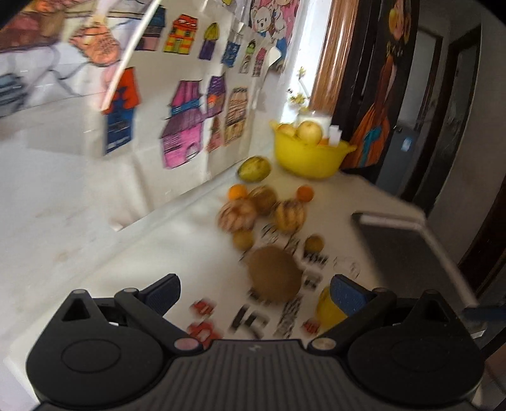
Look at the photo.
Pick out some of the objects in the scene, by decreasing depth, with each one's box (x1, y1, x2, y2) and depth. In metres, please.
yellow plastic basin: [275, 131, 356, 179], 0.503 m
orange fruit: [296, 185, 314, 202], 0.438 m
orange fruit: [228, 184, 248, 200], 0.373 m
brown round fruit: [248, 245, 302, 303], 0.220 m

